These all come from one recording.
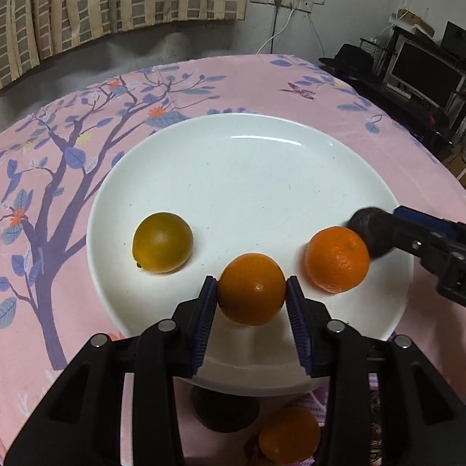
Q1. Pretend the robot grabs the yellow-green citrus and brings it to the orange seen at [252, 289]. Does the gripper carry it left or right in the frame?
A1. Right.

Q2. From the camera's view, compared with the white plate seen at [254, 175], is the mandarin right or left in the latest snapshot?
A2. Right.

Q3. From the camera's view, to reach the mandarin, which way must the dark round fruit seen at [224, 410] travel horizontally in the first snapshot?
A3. Right.

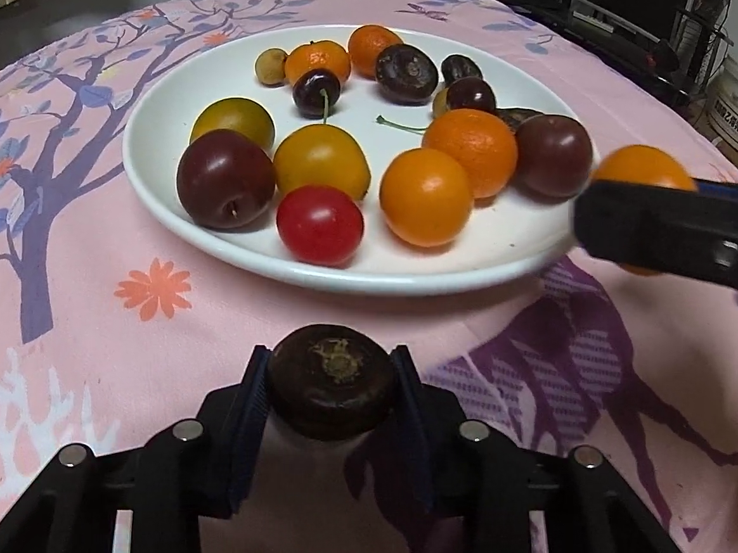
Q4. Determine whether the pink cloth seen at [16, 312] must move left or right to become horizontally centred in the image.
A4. Right.

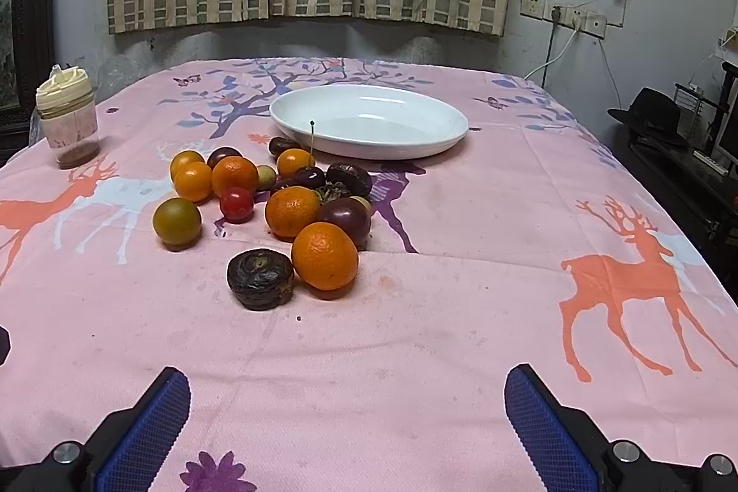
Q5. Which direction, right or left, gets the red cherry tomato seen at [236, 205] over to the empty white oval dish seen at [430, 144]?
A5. Right.

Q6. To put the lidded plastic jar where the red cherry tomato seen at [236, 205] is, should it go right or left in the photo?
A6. Right.

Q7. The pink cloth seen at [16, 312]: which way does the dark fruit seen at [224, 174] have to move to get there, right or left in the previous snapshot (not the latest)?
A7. Left.

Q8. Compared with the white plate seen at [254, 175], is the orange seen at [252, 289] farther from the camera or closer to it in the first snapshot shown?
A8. Closer.

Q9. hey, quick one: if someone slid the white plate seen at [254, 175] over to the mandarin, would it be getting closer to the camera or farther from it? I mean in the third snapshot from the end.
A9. Closer.

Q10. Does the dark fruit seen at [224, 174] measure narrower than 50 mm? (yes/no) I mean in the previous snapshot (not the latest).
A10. Yes.

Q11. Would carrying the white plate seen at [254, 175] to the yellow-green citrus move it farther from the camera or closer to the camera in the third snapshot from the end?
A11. Closer.

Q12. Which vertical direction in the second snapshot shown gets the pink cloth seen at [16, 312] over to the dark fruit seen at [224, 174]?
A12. Up.

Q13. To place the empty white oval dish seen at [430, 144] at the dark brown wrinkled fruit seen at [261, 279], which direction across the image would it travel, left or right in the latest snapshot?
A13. Left.

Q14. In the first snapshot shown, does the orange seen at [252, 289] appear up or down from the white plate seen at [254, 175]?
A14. Down.

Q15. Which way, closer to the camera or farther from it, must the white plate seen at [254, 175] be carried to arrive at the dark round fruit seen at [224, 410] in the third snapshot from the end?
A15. Closer.

